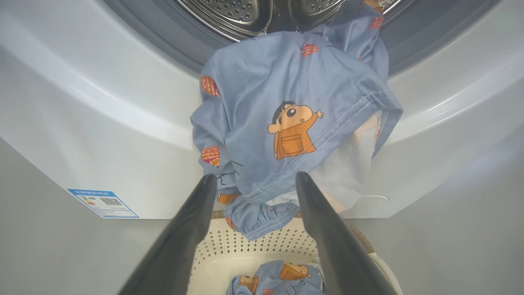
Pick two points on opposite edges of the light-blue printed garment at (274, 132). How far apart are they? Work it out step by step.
Actual span: about 17.7 cm
Opposite edges: (199, 161), (389, 89)
Span in the image = sqrt((389 - 199)^2 + (161 - 89)^2) = 203 px
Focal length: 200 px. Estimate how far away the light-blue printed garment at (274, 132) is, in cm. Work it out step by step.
Depth = focal length * actual span / span in the image = 200 * 17.7 / 203 = 17.4 cm
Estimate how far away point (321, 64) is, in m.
0.17
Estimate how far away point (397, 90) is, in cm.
19.9
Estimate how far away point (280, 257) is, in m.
0.37
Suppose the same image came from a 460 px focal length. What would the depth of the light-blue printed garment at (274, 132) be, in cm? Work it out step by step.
Depth = focal length * actual span / span in the image = 460 * 17.7 / 203 = 40.1 cm
